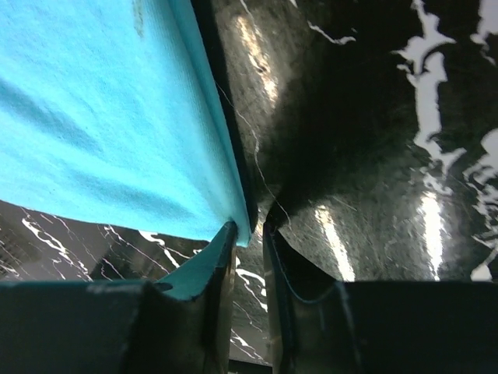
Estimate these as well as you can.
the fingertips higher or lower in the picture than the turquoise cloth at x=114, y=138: lower
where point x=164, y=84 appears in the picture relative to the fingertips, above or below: above
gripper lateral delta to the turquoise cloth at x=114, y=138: 58 mm to the left
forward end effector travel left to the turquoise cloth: 21 mm
